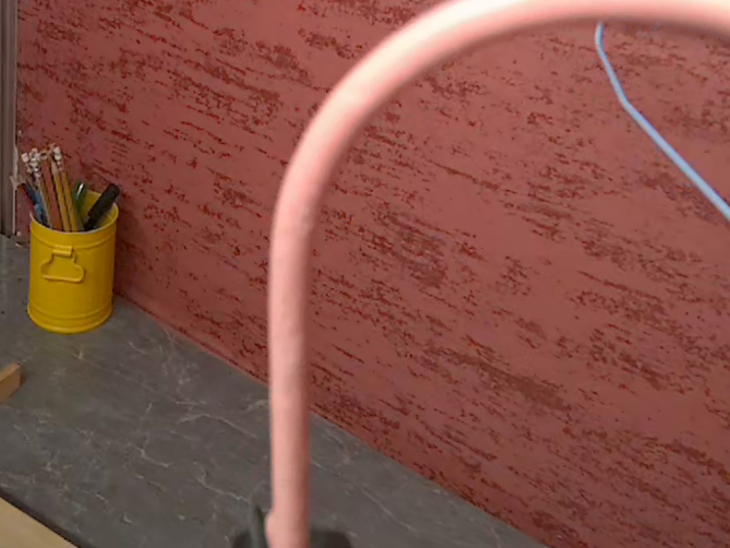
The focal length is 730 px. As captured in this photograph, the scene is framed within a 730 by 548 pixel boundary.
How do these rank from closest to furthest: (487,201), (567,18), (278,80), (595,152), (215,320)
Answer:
(567,18)
(595,152)
(487,201)
(278,80)
(215,320)

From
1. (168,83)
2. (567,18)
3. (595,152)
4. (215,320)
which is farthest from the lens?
(215,320)

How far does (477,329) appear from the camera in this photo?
66.2 cm

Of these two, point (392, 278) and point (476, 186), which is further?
point (392, 278)

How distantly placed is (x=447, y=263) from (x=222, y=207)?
246 millimetres

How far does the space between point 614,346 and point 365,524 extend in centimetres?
25.0

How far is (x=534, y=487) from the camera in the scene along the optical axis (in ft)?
2.279

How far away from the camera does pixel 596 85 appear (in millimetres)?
542

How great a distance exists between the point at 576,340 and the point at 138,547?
379mm

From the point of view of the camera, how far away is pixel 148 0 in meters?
0.699

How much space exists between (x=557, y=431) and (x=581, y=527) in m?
0.084

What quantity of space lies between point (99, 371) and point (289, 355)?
721 mm

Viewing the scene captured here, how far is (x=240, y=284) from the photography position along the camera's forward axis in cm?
77.5

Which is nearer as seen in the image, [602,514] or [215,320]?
[602,514]

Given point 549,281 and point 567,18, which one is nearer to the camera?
point 567,18

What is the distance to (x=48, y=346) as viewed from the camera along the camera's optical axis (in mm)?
747

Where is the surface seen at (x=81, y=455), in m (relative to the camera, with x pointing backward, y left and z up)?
(-0.649, 0.253, -0.146)

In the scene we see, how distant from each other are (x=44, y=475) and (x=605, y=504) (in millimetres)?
470

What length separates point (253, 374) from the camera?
2.678 feet

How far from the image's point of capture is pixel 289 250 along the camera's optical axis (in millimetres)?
67

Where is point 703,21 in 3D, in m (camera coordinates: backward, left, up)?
(-0.048, -0.021, 0.015)

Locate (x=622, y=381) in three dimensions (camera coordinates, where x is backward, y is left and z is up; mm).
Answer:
(-620, -197, -73)

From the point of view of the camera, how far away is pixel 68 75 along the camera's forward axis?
78.9cm
